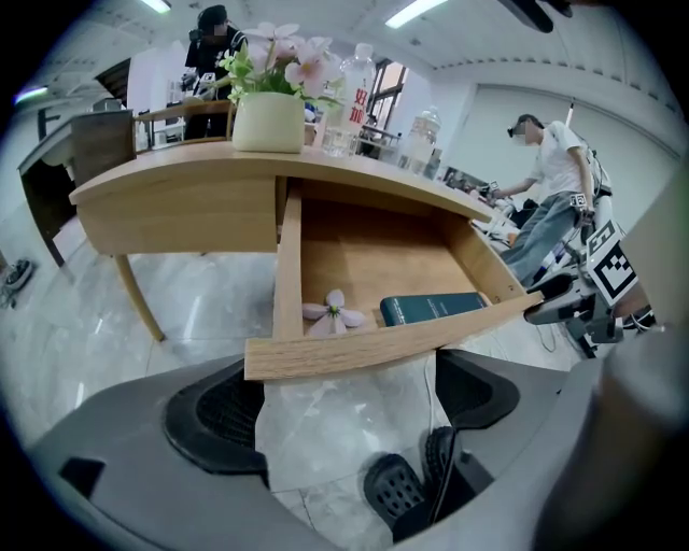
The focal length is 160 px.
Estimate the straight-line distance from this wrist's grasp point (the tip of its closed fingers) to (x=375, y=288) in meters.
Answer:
0.09

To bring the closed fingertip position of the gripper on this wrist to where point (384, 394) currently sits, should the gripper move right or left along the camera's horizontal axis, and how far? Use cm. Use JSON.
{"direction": "right", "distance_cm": 9.5}

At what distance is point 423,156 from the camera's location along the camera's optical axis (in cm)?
35.2

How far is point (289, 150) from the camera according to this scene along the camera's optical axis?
17.4cm

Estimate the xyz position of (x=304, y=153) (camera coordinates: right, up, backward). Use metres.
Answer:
(-0.063, 0.175, -0.202)

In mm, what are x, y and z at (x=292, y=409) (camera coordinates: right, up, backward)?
(-130, -322, -306)

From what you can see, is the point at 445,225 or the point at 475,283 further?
the point at 445,225

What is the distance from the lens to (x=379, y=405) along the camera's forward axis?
359 millimetres

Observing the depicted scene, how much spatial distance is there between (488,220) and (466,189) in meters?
2.89

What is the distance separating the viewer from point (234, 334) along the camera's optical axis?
15.80 inches

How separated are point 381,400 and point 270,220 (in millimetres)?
486

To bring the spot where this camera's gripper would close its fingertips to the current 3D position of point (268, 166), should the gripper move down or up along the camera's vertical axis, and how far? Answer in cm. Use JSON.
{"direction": "up", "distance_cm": 15.2}

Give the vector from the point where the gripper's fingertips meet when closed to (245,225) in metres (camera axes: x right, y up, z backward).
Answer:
(-0.126, 0.109, -0.058)

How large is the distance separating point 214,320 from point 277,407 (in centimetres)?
31.8

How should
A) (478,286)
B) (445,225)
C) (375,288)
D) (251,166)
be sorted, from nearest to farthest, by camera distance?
(251,166) < (375,288) < (478,286) < (445,225)

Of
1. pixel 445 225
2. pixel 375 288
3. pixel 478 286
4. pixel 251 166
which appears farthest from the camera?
pixel 445 225

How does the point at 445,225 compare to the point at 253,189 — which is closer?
the point at 253,189

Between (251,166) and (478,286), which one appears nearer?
(251,166)

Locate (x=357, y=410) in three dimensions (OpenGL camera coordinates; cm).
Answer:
(2.7, -34.9, -33.9)

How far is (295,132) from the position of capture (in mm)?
164

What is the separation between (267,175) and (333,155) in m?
0.17

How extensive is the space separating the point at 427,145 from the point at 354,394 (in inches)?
26.50

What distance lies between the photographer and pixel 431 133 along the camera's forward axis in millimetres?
309

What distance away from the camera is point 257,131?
13.9cm

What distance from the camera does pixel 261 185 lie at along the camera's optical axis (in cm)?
13.7

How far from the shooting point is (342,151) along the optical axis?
0.817ft

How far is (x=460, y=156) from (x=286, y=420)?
3672 mm
